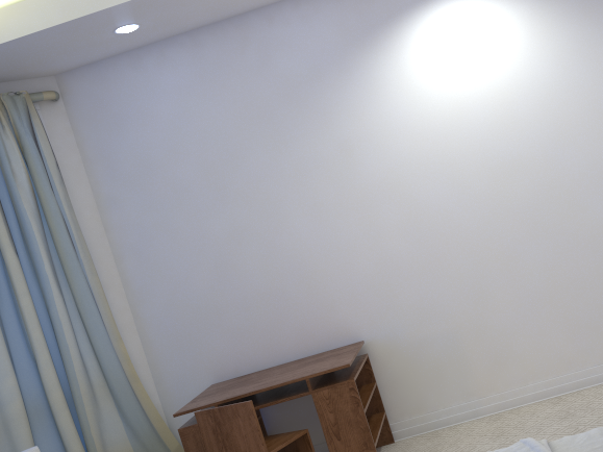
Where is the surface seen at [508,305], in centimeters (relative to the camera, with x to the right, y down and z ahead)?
(114, 43, 497)

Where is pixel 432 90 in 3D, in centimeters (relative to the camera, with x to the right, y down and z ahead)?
(71, -74, 501)

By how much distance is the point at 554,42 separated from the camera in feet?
16.1

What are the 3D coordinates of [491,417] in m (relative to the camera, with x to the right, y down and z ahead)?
(1.04, 1.05, 4.94)

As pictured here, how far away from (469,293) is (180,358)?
1.67 metres

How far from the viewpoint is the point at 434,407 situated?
505 cm

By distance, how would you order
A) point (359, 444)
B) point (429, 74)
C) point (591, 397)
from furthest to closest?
point (429, 74) > point (591, 397) > point (359, 444)

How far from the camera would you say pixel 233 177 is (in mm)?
5195

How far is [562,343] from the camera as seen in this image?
4.93 metres

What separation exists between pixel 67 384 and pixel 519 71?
293 cm

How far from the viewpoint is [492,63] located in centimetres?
496

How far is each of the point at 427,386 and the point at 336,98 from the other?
1.67 meters

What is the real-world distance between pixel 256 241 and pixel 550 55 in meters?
1.89

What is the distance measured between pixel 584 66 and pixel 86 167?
2791 millimetres

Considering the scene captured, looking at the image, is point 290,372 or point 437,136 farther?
point 437,136

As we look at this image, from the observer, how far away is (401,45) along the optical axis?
503 cm

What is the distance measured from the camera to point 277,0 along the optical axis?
5.09 metres

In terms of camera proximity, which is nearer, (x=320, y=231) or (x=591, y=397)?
(x=591, y=397)

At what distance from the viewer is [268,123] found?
5158mm

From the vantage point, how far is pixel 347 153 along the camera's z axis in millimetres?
5091

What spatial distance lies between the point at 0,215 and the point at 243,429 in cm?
177

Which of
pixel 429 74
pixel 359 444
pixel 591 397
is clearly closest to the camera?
pixel 359 444

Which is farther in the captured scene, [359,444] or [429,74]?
[429,74]
